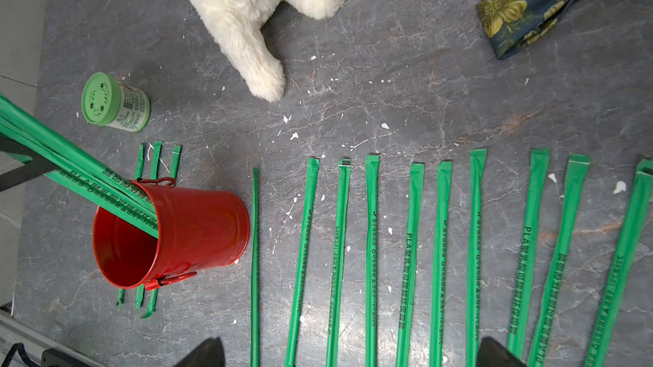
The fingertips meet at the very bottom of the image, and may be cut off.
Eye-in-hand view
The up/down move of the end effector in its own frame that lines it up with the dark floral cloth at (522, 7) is 5.0 inches up.
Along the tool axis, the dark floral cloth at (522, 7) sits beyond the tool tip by 8.2 inches.
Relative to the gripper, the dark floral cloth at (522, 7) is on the right.
